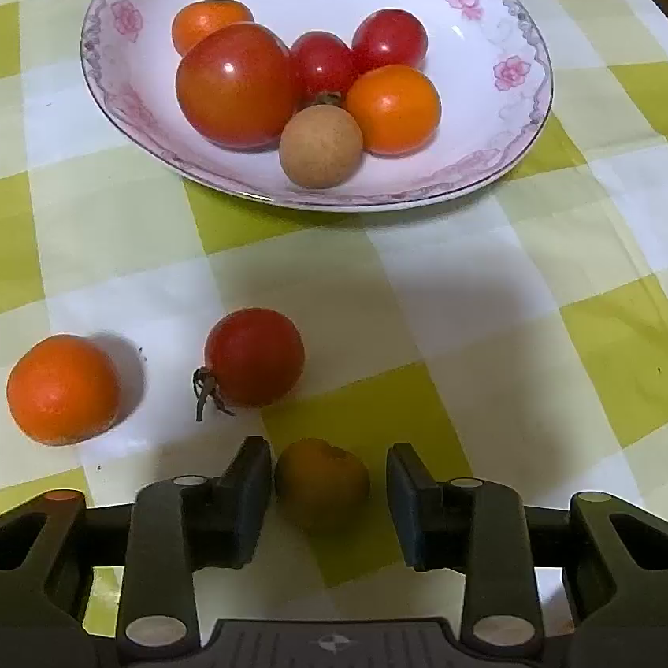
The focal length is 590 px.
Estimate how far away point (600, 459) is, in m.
0.18
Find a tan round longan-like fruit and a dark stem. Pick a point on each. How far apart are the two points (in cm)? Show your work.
Tan round longan-like fruit: at (320, 146), depth ≈ 18.1 cm
Dark stem: at (205, 383), depth ≈ 16.1 cm
Gap across the image ≈ 7.9 cm
Depth gap = 18.1 - 16.1 = 2.0 cm
Distance = √(gap across the image² + depth gap²) = √(7.9² + 2.0²) = 8.1 cm
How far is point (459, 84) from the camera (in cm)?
23.0
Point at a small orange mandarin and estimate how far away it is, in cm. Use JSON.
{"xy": [64, 390], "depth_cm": 14.2}
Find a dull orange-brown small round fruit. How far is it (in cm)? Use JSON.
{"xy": [321, 483], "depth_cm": 15.3}
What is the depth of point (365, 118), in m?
0.19
